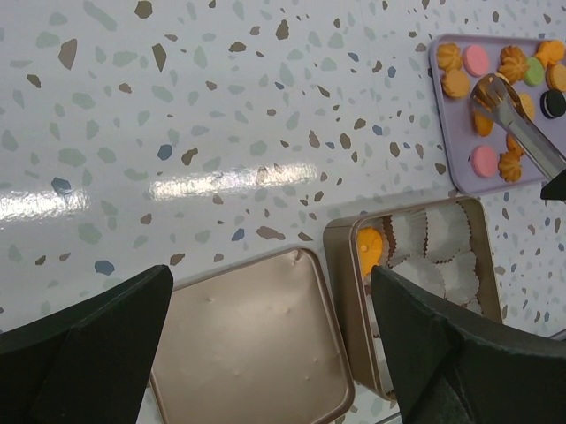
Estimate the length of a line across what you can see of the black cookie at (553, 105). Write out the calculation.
Real size ≈ 4.7 cm
Edges: (553, 89), (553, 118)
Size in pixels = 118 - 89 = 29 px
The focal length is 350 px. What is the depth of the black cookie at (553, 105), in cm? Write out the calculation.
Distance = focal length · real size / size in pixels = 350 · 4.7 / 29 = 56.7 cm
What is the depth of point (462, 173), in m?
0.46
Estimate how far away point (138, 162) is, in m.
0.31
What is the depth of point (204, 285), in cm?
32.1
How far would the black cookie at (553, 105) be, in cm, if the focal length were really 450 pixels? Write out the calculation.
Distance = focal length · real size / size in pixels = 450 · 4.7 / 29 = 72.9 cm
